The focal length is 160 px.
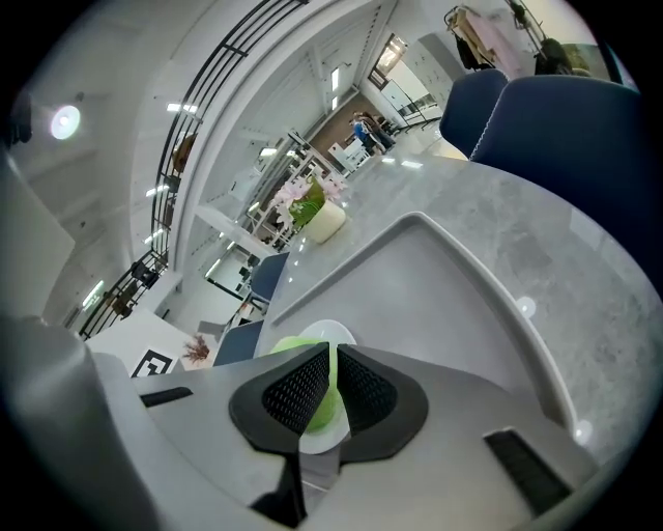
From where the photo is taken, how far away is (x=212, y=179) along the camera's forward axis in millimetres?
2254

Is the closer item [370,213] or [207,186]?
[370,213]

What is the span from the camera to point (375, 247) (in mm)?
222

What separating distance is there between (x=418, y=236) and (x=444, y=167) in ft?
0.62

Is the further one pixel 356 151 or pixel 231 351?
pixel 356 151

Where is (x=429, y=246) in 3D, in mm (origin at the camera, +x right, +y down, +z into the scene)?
(107, -26, 157)

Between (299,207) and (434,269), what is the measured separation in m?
0.36

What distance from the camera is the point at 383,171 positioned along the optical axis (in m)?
0.46

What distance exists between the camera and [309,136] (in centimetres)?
502.9

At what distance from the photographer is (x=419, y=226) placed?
0.598ft

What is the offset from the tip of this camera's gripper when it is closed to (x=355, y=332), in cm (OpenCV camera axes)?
(3.3, 2.1, 6.9)

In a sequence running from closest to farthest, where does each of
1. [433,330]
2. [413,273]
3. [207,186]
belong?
[433,330]
[413,273]
[207,186]

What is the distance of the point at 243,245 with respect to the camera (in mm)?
2972

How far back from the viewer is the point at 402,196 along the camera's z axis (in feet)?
0.94

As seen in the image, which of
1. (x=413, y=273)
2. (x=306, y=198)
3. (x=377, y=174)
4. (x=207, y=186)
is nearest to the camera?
(x=413, y=273)

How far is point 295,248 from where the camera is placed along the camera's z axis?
78.0cm

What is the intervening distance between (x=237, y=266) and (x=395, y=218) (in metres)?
6.56

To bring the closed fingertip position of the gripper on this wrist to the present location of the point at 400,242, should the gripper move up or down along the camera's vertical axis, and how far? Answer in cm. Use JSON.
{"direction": "up", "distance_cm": 8.9}

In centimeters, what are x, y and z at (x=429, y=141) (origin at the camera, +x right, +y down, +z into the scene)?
(191.3, -254.4, 231.6)

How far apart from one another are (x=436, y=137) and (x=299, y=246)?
358.9 centimetres

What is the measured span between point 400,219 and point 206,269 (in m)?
6.33

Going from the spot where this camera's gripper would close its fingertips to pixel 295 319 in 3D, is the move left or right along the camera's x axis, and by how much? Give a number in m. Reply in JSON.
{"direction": "left", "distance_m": 0.069}

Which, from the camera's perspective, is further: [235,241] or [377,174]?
[235,241]

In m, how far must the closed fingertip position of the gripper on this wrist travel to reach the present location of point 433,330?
0.09

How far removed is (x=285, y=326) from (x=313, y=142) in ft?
23.47

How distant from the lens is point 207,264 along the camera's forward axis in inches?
183.88

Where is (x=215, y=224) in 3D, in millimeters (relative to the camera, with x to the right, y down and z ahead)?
(-2307, -882, 2609)
